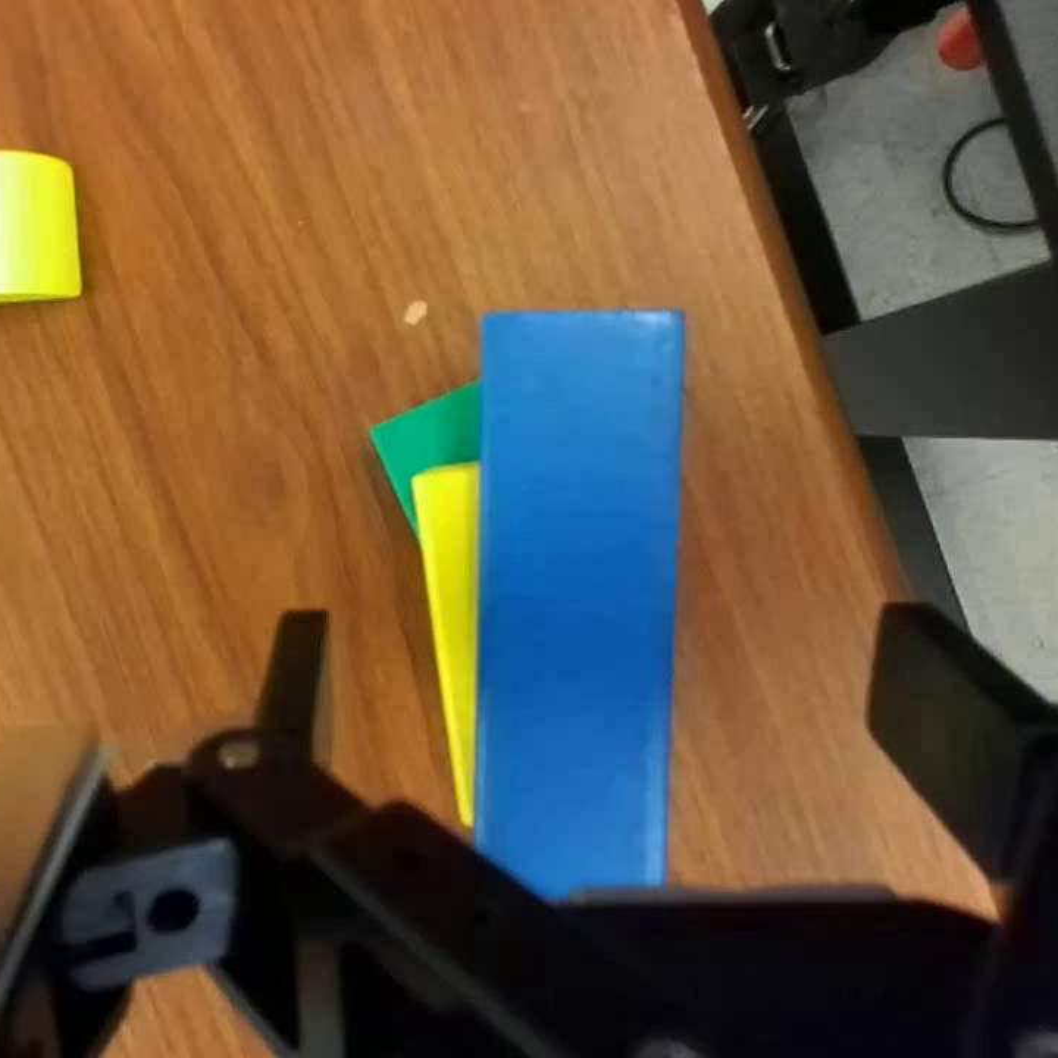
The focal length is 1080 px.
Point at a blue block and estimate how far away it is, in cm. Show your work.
Pixel: (581, 369)
Endpoints: (479, 603), (673, 606)
Apparent span = √((673 − 479)² + (606 − 603)²) = 194 px
Physical span ≈ 3.3 cm
Depth = focal length × physical span / apparent span = 1080 × 3.3 / 194 = 18.4 cm
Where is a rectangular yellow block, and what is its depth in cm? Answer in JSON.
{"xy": [450, 545], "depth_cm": 20.0}
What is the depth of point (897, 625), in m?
0.157
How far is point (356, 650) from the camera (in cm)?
26.1
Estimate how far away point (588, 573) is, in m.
0.183
